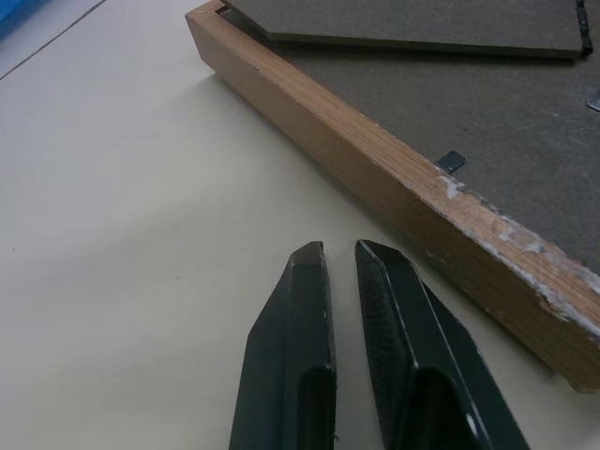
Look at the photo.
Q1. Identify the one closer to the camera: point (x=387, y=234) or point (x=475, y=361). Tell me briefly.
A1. Point (x=475, y=361).

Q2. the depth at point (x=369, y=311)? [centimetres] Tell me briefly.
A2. 8.2 centimeters, roughly.

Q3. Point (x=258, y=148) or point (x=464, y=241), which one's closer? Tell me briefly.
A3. Point (x=464, y=241) is the nearer one.

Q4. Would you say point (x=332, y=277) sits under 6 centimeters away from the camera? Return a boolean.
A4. false

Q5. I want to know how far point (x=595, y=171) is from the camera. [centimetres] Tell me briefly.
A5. About 8.5 centimeters from the camera.

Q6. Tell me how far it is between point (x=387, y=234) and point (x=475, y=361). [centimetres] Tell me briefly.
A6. Roughly 5.0 centimeters in a straight line.

